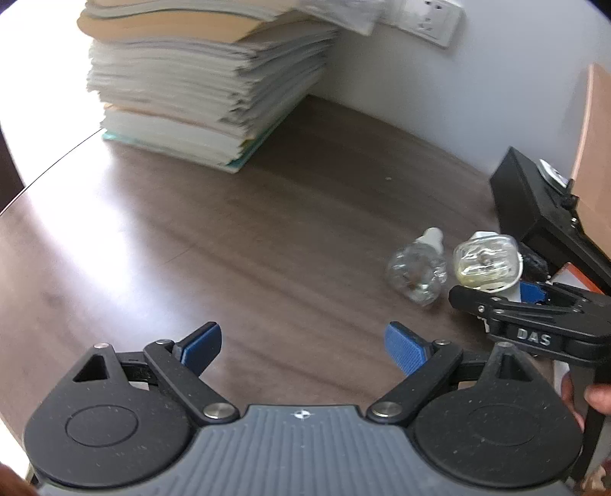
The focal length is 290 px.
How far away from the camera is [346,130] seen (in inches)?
14.93

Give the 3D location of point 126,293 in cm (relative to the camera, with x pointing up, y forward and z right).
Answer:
(-2.4, 18.0, -13.1)

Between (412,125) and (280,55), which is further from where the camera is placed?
(412,125)

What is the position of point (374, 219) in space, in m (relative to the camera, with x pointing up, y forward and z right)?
(0.040, 0.275, 0.069)

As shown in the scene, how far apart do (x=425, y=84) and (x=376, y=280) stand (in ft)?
1.17

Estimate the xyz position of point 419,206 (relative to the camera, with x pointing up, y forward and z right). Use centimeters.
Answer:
(6.3, 30.6, 13.2)

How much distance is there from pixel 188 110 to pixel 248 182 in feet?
0.31

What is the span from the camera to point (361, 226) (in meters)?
0.27

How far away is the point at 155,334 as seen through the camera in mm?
169

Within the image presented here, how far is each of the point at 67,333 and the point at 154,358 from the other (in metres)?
0.14

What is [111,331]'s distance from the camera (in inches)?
6.34

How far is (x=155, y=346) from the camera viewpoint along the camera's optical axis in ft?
0.30

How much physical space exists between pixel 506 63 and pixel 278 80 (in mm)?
360

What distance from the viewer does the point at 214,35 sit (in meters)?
0.16

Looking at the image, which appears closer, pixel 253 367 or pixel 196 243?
pixel 253 367

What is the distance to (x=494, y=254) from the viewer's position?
0.17m

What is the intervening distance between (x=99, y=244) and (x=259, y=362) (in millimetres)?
167

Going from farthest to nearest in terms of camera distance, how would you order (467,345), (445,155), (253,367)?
(445,155) → (467,345) → (253,367)

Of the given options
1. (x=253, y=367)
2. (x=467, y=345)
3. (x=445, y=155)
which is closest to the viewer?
(x=253, y=367)

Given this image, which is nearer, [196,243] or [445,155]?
[196,243]

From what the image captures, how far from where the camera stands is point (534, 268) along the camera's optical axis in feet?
0.76

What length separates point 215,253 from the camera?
0.710 ft

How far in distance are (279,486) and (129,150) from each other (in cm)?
35.4
